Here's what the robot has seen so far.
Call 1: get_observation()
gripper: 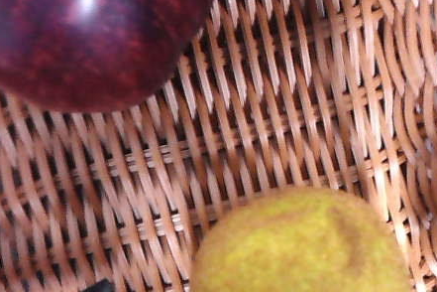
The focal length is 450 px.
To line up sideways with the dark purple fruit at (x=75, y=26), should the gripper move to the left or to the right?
left

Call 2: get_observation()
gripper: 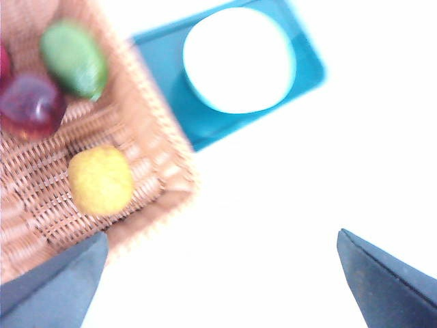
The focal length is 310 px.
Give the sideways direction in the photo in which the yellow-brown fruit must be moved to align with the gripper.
right

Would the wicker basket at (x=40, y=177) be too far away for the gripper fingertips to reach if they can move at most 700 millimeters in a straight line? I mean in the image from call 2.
No.

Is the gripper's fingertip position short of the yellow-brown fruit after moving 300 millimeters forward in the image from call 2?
No.

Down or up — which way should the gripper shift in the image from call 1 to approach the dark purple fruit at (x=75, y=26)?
up

